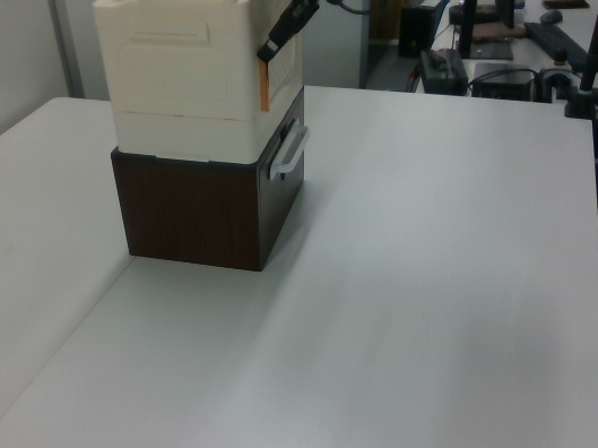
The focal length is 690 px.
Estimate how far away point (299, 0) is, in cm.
95.8
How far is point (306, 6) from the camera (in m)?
0.959
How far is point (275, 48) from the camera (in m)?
1.014
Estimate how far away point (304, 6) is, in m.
0.958
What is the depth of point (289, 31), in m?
0.967
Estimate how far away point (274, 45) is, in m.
1.013
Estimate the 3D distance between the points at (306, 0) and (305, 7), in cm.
1.0
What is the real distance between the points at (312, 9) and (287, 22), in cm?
4.9
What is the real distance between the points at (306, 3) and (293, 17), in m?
0.032
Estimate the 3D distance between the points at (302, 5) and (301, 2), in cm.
0.4
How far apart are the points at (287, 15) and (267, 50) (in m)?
0.078
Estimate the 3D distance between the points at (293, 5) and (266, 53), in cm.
7.9
